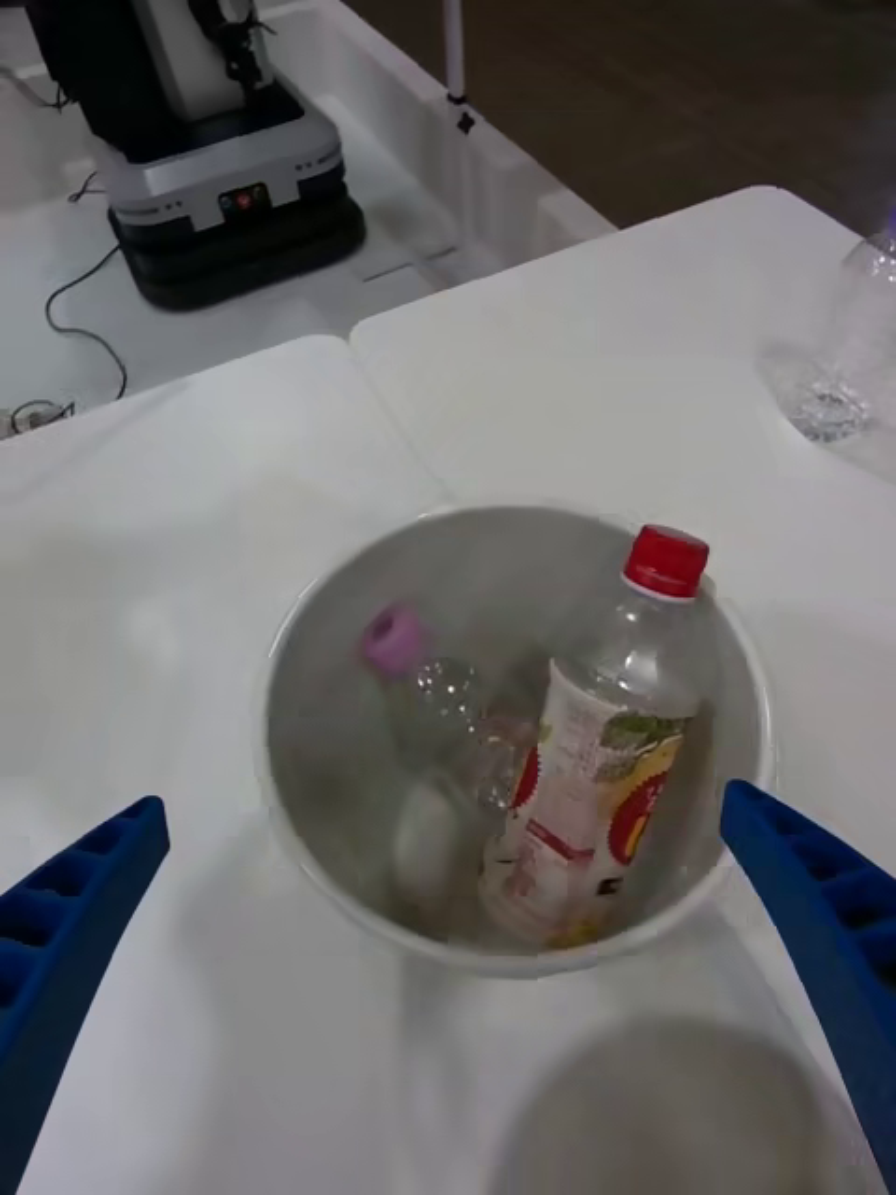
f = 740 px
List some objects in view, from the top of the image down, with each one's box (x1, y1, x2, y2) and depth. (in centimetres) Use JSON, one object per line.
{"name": "black and silver robot base", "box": [108, 192, 366, 312], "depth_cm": 209.7}
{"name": "clear plastic bottle", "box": [778, 211, 896, 443], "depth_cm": 65.8}
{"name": "white round bin", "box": [258, 504, 773, 977], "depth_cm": 38.8}
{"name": "plastic bottle with red cap", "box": [480, 525, 709, 949], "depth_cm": 31.5}
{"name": "pink bottle cap", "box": [360, 603, 426, 678], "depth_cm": 37.3}
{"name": "clear plastic bottle", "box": [362, 605, 536, 814], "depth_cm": 41.3}

